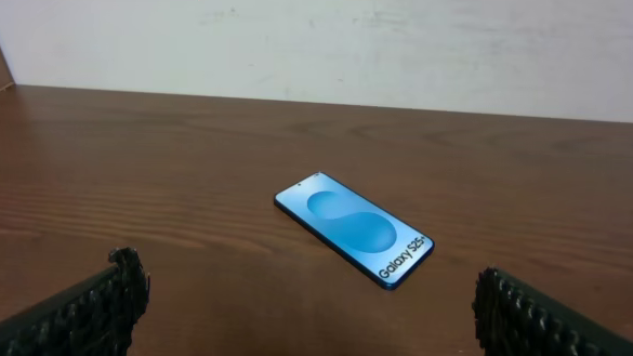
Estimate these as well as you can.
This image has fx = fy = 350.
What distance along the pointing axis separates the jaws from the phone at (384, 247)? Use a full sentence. The phone at (384, 247) lies ahead of the gripper tips, along the gripper axis, by 18.7 centimeters.
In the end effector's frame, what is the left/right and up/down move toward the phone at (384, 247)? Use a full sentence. The sideways and vertical offset from the gripper's axis to the phone at (384, 247) is 6.8 centimeters right and 14.2 centimeters down.
